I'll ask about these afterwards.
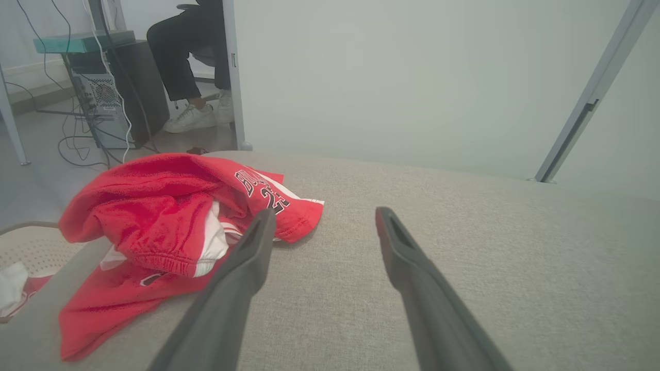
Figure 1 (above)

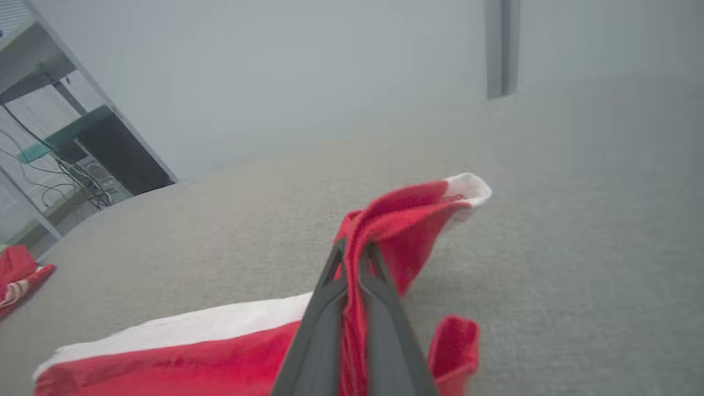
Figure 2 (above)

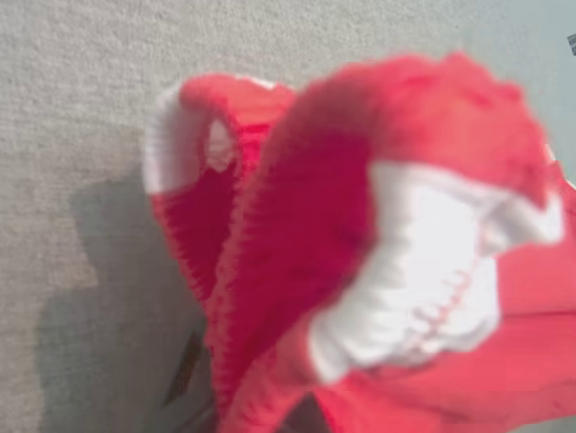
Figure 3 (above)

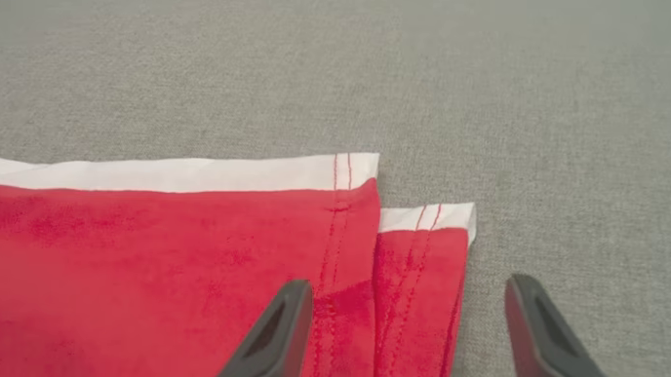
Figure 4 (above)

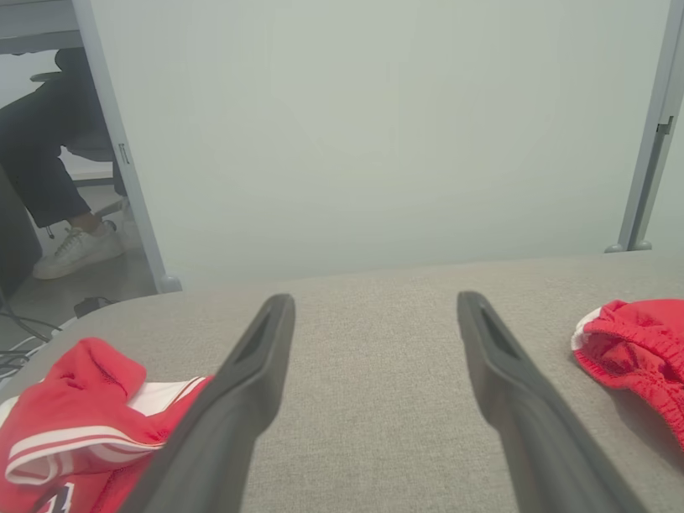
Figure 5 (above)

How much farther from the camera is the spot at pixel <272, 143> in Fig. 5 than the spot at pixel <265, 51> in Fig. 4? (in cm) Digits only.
48.1
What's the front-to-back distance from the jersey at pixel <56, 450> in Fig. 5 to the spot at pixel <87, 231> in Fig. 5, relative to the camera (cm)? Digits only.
139.8
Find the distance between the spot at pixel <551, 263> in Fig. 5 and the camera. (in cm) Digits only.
51.2
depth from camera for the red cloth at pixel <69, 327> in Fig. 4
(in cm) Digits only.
15.6
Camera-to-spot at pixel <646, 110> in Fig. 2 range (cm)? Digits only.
24.7
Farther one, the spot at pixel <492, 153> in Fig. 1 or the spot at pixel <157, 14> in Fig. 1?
spot at pixel <157, 14> in Fig. 1
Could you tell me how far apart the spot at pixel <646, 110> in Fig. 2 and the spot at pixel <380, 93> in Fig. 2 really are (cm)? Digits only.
49.4
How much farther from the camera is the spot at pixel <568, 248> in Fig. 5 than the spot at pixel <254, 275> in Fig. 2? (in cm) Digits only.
61.5
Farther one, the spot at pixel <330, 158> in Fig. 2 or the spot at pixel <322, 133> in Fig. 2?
spot at pixel <322, 133> in Fig. 2
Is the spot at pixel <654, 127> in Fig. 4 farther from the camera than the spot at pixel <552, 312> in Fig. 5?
no
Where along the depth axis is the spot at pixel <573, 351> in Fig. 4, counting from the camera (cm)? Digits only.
7.9
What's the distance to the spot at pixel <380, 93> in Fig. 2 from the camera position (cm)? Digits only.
64.5
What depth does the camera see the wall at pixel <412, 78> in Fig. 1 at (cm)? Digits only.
69.4
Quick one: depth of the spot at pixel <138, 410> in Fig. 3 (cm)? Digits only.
11.8
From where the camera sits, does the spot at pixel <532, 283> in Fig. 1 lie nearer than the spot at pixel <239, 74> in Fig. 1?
yes
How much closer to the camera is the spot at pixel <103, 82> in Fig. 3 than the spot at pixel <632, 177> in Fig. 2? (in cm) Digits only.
5.5
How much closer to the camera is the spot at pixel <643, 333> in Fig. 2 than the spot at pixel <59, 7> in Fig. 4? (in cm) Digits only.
28.6
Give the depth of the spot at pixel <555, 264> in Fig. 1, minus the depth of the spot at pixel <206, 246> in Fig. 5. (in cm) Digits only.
-55.9
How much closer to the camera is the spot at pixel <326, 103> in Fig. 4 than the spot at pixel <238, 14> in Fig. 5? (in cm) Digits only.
44.8
